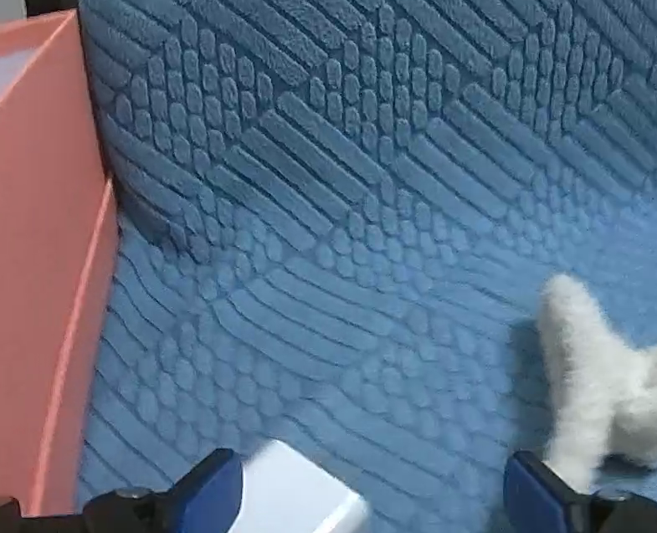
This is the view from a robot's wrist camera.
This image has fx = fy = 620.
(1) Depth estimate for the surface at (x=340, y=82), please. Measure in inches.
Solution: The depth is 11.1 in.
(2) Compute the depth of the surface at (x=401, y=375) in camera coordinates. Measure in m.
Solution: Close to 0.246 m.
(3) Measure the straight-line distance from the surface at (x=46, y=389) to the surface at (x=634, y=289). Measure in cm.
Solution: Approximately 26.4 cm.
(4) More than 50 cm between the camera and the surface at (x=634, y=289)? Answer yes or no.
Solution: No.
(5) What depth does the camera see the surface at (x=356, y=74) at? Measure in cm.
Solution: Maybe 28.3 cm.
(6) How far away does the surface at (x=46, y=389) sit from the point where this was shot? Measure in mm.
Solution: Around 194 mm.
